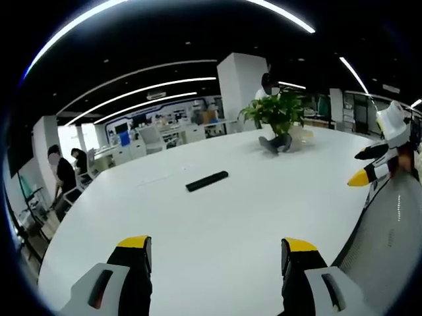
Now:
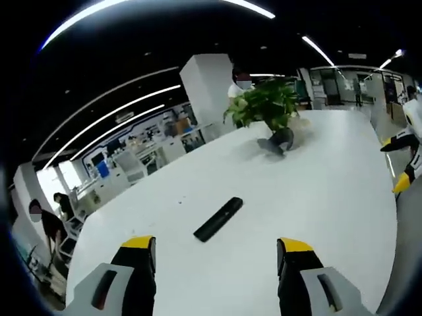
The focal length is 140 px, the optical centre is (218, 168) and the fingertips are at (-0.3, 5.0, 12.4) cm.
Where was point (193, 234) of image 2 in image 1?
[185, 186]
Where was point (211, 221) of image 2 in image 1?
[200, 180]
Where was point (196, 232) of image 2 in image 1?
[187, 184]
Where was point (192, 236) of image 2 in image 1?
[184, 186]
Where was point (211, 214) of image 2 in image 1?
[202, 177]
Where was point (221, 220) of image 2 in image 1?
[208, 182]
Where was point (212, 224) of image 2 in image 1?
[200, 182]
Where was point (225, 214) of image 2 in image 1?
[212, 178]
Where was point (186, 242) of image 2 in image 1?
[178, 190]
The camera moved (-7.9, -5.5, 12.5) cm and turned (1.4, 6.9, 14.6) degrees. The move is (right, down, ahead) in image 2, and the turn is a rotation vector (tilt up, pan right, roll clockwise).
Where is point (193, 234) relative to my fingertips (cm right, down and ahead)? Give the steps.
Match in image 1: (185, 186)
Lens distortion: too large to triangulate
Depth by eye ≈ 29.7 cm
Right of the camera ≈ -5.7 cm
Down from the camera ≈ 15.5 cm
Offset = (right, down, depth) - fingertips = (-5.7, 15.5, 29.7) - (-0.3, 5.0, 12.4) = (-5.4, 10.5, 17.3) cm
Between the fingers? no
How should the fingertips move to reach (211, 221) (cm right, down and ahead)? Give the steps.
Match in image 1: (200, 180)
Lens distortion: too large to triangulate
Depth by eye ≈ 32.1 cm
Right of the camera ≈ -1.7 cm
Down from the camera ≈ 12.7 cm
Offset = (right, down, depth) - fingertips = (-1.7, 12.7, 32.1) - (-0.3, 5.0, 12.4) = (-1.4, 7.7, 19.7) cm
Between the fingers? no
